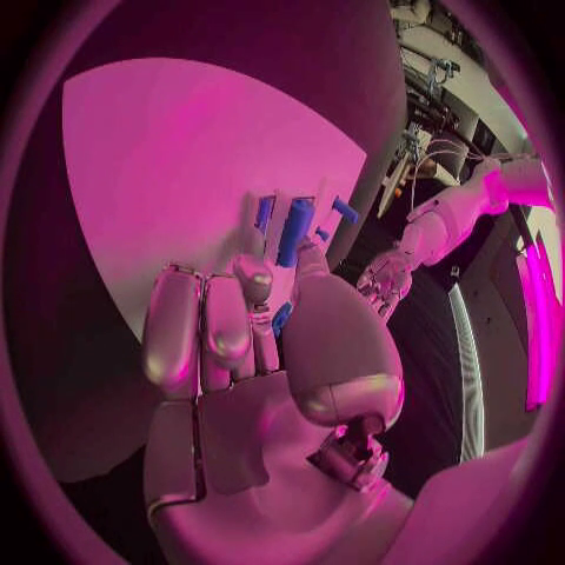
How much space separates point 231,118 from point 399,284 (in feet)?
1.226

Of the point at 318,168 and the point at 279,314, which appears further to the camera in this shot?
the point at 279,314

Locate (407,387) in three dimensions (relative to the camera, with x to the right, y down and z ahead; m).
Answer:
(0.887, 0.578, 0.775)

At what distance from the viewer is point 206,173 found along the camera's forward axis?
0.275 feet

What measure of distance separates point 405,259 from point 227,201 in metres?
0.369

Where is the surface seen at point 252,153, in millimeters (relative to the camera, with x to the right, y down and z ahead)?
(-18, -74, 99)

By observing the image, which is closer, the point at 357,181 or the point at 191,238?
the point at 191,238

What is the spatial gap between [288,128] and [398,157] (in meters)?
1.613

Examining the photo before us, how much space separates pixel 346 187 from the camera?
252 mm

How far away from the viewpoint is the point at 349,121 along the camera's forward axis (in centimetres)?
15.4

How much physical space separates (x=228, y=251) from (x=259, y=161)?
0.065 m

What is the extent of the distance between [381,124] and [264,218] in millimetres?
334

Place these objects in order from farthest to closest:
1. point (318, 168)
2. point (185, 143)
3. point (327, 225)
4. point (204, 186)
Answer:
point (327, 225), point (318, 168), point (204, 186), point (185, 143)

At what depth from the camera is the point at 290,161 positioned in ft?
0.422

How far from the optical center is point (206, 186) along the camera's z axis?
3.48 inches

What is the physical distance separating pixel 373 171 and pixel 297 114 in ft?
1.195

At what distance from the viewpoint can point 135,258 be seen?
7.4 centimetres

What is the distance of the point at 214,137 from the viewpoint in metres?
0.074

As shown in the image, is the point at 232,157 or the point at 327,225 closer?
the point at 232,157

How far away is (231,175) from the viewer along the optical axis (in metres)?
0.098

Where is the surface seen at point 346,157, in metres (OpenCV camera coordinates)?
(0.103, -0.150, 0.197)

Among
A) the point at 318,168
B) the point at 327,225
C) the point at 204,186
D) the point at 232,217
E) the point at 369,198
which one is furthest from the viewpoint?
the point at 369,198

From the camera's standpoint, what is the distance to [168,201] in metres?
0.075
